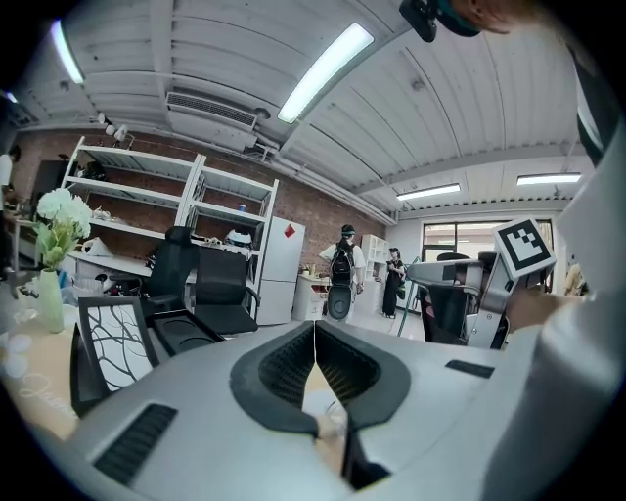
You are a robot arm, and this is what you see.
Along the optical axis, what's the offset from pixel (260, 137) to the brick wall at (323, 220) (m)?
1.23 meters
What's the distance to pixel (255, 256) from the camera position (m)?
2.03 meters
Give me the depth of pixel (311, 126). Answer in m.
1.71 meters
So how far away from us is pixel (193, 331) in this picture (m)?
0.27 meters
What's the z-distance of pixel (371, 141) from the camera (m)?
1.80 meters
